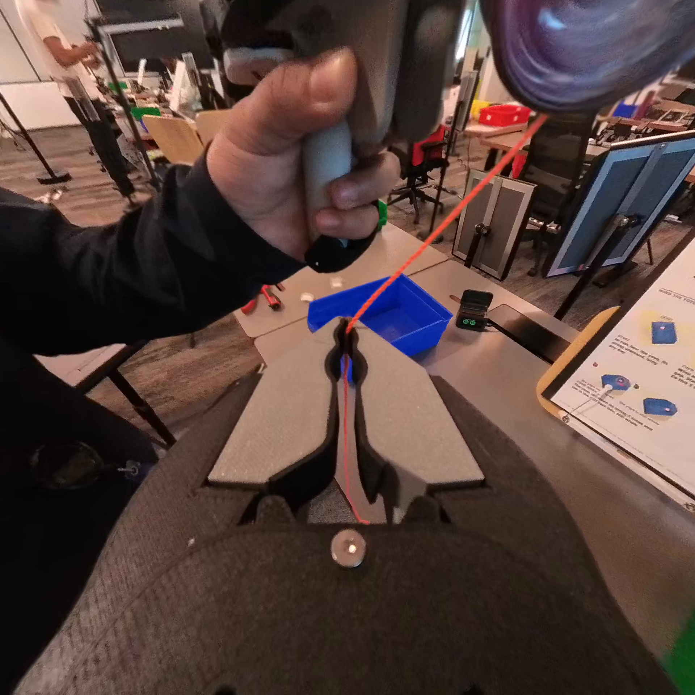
The grey table seen at column 500, row 375 is how far from the camera?
0.70m
How much further away from here is the blue bin seen at column 409, row 320 than the instruction sheet seen at column 639, row 375?
0.34m
Tell me the distance between the camera and the spot at column 93, row 102.
2.83m
Could you estimate how far the spot at column 569, row 137 is from the camera?
1.81m
